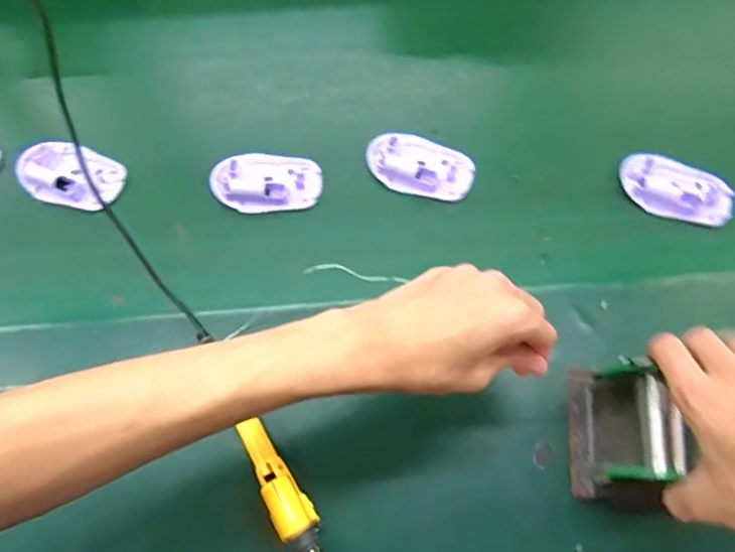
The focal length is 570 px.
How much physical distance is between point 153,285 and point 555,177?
0.37 m

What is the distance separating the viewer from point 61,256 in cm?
51.3

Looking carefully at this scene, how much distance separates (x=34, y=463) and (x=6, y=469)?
0.01 metres

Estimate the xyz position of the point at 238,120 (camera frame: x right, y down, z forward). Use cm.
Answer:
(-12.8, -15.4, 56.0)

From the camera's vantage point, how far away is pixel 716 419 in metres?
0.30

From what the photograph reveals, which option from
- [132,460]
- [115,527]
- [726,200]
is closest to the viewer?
[132,460]

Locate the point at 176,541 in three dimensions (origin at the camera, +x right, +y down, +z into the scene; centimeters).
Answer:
(-13.8, 19.1, 40.8)

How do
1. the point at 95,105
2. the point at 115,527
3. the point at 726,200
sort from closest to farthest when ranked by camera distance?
the point at 115,527
the point at 726,200
the point at 95,105

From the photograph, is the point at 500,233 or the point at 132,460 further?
the point at 500,233

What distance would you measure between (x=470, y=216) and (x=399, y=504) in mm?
251

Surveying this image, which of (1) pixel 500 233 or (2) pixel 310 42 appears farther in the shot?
(2) pixel 310 42

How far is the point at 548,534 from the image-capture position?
406 millimetres

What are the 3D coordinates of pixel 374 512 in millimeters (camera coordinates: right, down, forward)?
(5, 173, 415)

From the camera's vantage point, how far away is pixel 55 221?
0.52 metres

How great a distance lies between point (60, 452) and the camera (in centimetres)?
26.0

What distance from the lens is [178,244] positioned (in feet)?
1.65

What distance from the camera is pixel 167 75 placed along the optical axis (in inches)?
22.70

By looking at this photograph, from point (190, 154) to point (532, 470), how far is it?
41.2 cm

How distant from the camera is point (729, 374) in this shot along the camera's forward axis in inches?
12.18

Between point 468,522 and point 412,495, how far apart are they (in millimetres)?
45

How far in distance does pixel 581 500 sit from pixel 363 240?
26.9 cm

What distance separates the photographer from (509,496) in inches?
16.58

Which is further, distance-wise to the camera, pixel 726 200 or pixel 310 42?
pixel 310 42
